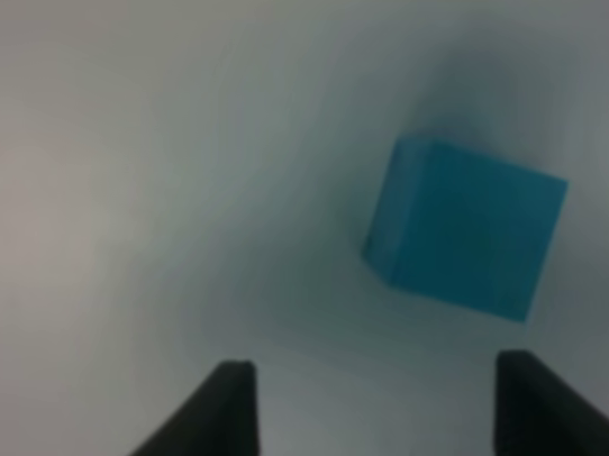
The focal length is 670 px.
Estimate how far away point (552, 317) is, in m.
0.227
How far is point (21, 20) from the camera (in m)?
0.191
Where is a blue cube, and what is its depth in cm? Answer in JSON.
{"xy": [466, 243], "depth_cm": 17.6}
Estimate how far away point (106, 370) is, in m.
0.205
